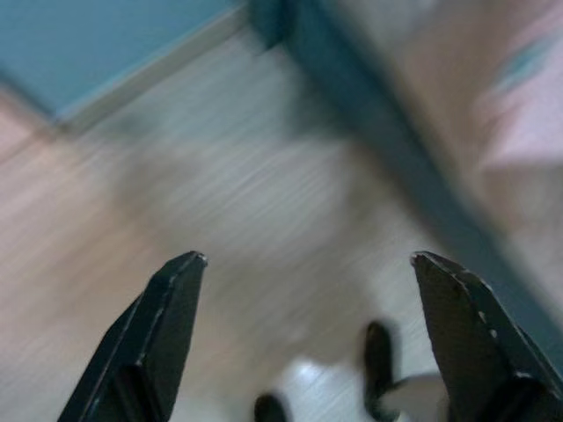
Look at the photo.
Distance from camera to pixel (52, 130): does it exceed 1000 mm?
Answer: Nope
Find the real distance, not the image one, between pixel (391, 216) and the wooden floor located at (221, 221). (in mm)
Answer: About 381 mm apart.
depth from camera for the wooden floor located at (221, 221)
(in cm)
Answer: That's 74.5 cm.
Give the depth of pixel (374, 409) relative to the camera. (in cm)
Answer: 65.7 cm, roughly.
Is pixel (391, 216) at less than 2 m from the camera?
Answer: Yep
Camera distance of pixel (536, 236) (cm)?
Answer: The depth is 45.6 cm.
